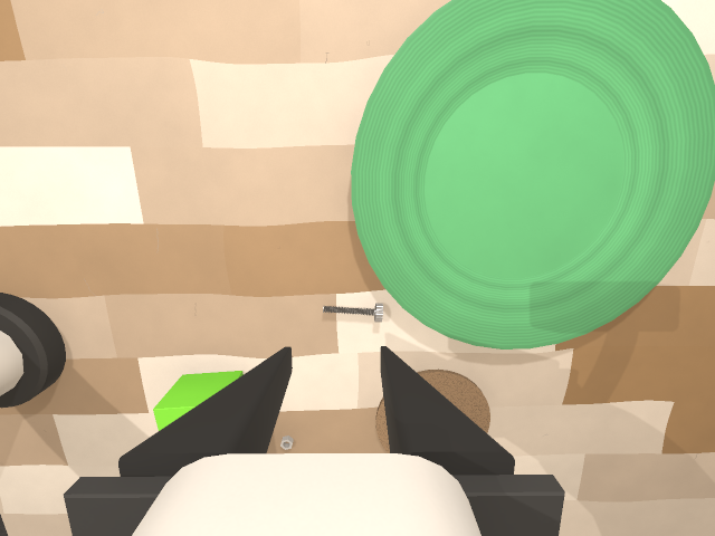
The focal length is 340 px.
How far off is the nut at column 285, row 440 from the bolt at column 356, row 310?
135 mm.
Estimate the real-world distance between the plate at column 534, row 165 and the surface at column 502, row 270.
77 mm.
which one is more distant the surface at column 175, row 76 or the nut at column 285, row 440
The nut at column 285, row 440.
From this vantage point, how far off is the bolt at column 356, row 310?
259 mm.
